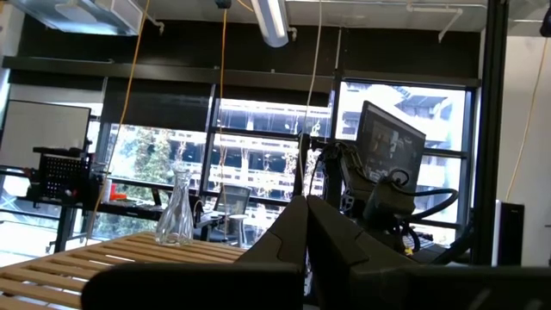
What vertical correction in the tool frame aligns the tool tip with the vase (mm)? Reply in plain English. The vase is 215 mm down.
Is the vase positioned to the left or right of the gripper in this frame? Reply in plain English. Left, that's it.
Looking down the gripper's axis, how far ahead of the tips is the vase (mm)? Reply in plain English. It's 310 mm.
